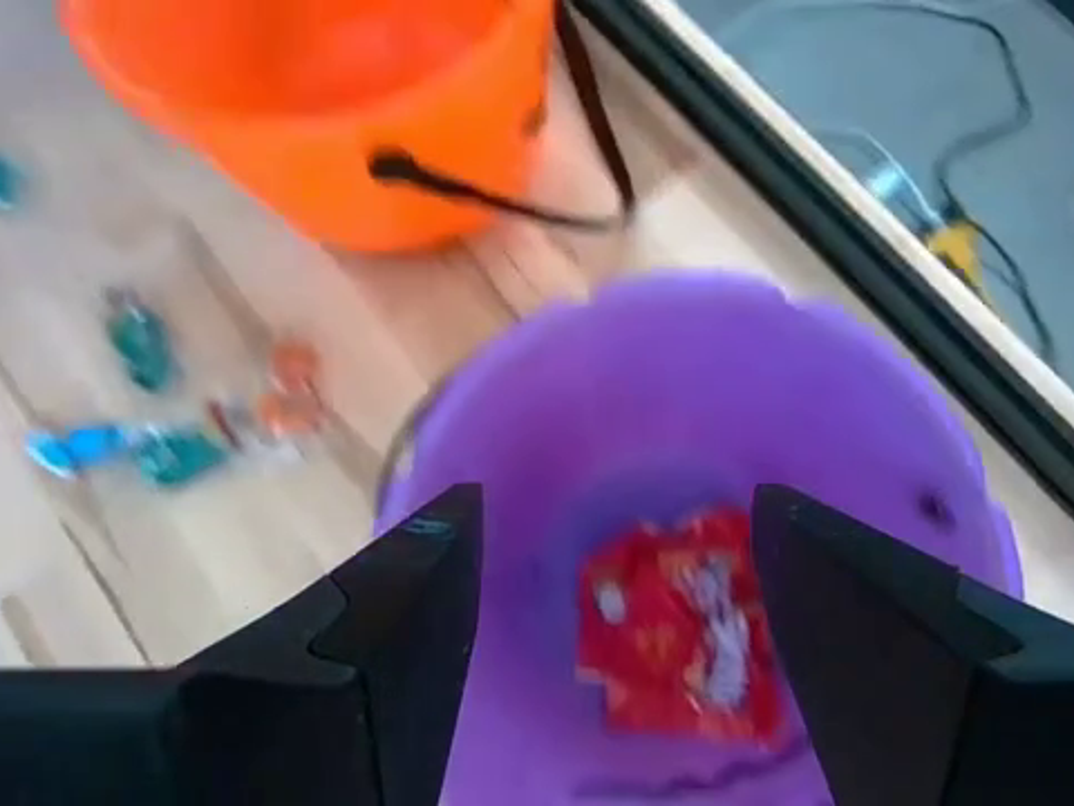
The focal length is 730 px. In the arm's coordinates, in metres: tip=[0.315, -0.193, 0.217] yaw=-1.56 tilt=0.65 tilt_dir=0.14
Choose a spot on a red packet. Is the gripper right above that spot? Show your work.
Red packet: pixel (683, 623)
Spot straight below the gripper: (636, 575)
Error right in the image ≈ 0.018 m
Error up in the image ≈ -0.018 m
Image right, in the arm's axes = (cos(yaw), sin(yaw)) = (cos(-1.56), sin(-1.56)) = (0.011, -1.000)
Image up, in the arm's axes = (-sin(yaw), cos(yaw)) = (1.000, 0.011)
Move = error right × image right + error up × image up = 0.018 × (0.011, -1.000) + (-0.018) × (1.000, 0.011) = (-0.018, -0.018) m
Goal = tip + move = (0.315, -0.193) + (-0.018, -0.018) = (0.297, -0.211) m
Distance to move = √((-0.018)² + (-0.018)²) = 0.025 m
Lined up (within 0.02 m)? 0.025 ≥ 0.02, so no
